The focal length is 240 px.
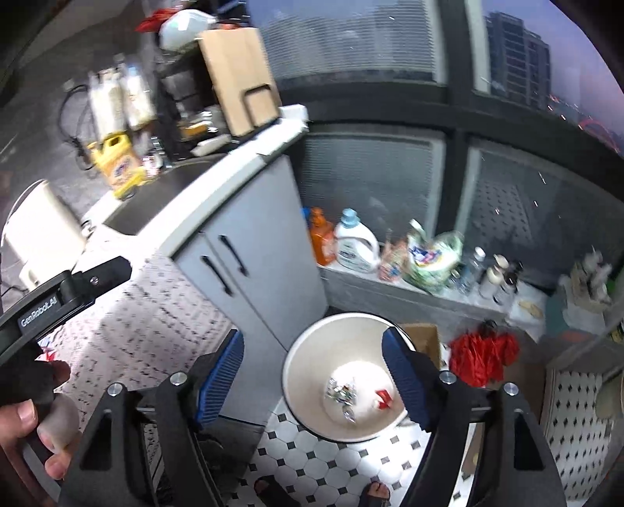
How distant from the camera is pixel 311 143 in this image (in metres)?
0.72

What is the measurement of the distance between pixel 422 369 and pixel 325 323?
0.38m

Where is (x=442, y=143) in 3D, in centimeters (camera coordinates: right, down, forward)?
(35.6, -33.7, 51.8)

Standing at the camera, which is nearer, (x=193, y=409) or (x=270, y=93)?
(x=193, y=409)

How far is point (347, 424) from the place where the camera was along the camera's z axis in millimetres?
504

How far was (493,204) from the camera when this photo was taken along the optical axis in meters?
0.56

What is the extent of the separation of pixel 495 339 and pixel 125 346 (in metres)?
1.18

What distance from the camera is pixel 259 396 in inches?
31.28

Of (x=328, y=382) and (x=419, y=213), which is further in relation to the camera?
(x=419, y=213)

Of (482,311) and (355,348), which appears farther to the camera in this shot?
(482,311)

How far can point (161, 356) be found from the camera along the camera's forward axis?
1.224 feet

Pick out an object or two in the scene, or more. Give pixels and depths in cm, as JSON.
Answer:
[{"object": "red scrap", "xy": [384, 398], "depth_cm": 52.6}, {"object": "foil scrap", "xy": [343, 390], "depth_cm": 55.9}, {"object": "white bin", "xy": [308, 374], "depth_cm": 49.6}]

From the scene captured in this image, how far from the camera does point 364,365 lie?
0.60 meters

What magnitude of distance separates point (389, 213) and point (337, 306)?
559 mm

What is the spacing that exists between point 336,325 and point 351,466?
783 millimetres

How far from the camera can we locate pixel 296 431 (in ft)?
2.93

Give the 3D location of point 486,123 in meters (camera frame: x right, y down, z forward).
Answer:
(0.421, -0.347, 0.380)

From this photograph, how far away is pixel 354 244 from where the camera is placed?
839 millimetres
